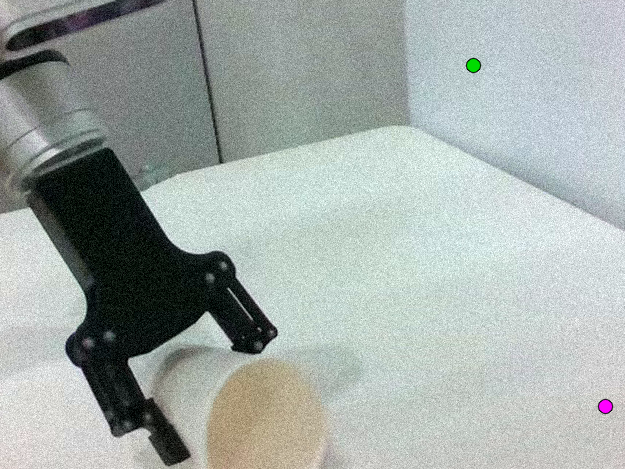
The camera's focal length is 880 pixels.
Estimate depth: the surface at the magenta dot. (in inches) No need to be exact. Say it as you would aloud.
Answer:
nineteen inches
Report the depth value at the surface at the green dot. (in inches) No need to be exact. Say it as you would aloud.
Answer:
thirty-three inches
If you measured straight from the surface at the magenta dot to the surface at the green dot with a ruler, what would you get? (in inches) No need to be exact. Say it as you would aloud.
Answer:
seventeen inches
